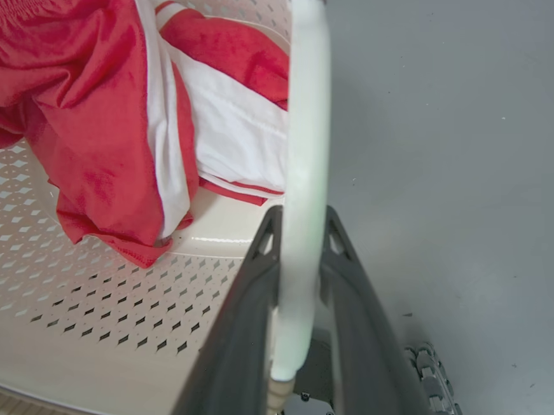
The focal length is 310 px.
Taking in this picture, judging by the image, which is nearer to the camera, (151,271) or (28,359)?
(28,359)

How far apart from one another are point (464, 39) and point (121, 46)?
367 millimetres

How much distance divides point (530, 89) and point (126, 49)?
1.386 feet

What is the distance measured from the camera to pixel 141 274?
0.826 feet

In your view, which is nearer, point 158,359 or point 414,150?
point 158,359

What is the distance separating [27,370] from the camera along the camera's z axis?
171mm

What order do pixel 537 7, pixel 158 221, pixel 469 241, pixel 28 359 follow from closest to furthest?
pixel 28 359 < pixel 158 221 < pixel 537 7 < pixel 469 241

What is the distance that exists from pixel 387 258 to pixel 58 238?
391 millimetres

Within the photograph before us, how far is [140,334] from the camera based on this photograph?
0.20 m

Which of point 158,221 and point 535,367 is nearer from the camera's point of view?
point 158,221

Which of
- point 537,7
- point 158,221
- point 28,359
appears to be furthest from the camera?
point 537,7

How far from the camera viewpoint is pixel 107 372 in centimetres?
17.7

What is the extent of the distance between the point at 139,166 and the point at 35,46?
107 millimetres

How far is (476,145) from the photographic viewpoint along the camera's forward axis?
37.7cm

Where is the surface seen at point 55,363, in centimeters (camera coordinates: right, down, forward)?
(-12.3, 8.7, 17.9)

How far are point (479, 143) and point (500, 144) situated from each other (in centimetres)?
2.5

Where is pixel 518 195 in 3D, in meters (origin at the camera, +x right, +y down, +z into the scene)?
(0.309, -0.015, 0.379)

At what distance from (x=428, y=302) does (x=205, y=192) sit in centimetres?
37.5

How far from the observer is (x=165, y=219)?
24.1cm

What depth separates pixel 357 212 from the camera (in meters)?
0.44

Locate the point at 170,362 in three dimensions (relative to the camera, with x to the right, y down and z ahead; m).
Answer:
(-0.061, 0.089, 0.186)

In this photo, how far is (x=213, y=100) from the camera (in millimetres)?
216

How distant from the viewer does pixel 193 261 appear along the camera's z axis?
0.26m
